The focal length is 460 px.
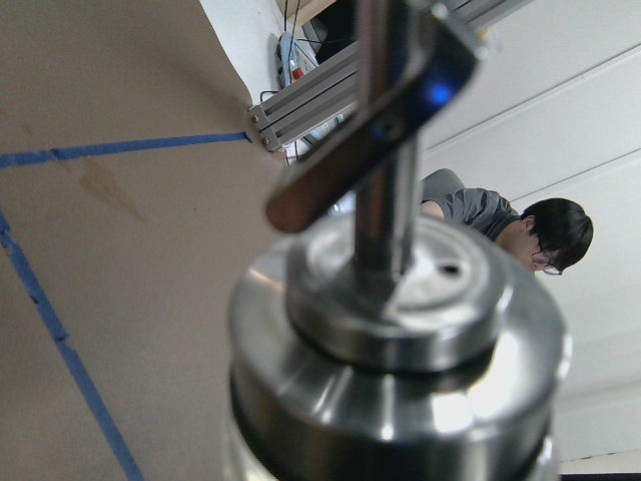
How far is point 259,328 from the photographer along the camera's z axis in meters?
0.11

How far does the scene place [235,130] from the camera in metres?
0.59

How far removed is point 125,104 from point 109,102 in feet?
0.06

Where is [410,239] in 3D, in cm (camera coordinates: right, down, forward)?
(2.2, 0.0, 11.3)

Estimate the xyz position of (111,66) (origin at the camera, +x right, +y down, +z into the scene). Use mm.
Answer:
(-203, -166, 447)

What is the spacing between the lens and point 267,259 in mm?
131

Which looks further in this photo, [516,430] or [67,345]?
[67,345]

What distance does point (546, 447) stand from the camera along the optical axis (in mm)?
116

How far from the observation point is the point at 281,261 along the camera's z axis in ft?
0.42

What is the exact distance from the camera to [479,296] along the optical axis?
0.11 m

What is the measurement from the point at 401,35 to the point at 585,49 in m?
2.36

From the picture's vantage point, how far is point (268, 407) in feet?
0.33

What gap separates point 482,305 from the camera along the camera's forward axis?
10.7 centimetres

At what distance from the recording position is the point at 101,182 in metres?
0.38

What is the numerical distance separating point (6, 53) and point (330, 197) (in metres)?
0.38

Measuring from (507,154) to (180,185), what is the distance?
206.7 cm

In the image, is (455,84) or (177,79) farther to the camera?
(177,79)

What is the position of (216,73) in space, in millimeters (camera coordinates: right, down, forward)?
(-137, -217, 607)

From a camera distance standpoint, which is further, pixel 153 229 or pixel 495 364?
pixel 153 229

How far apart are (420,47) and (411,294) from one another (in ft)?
0.18

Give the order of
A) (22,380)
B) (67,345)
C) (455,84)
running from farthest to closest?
(67,345), (22,380), (455,84)

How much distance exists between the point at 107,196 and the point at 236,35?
674mm

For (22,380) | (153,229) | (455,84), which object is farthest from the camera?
(153,229)
